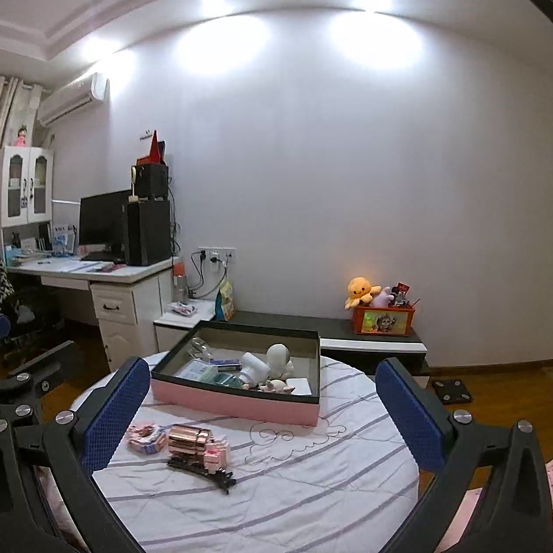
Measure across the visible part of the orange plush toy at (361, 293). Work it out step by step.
Actual size ~ 15.8 cm
Edge pixels: (354, 307), (368, 280)
Apparent size = sqrt((368 - 354)**2 + (307 - 280)**2) = 30 px
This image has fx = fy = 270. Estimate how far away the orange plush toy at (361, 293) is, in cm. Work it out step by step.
Depth = focal length * actual size / apparent size = 270 * 15.8 / 30 = 142.2 cm
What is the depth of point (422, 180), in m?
1.281
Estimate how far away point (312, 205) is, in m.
1.454
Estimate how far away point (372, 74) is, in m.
1.179
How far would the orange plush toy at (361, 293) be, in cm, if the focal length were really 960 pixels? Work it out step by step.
Depth = focal length * actual size / apparent size = 960 * 15.8 / 30 = 505.6 cm
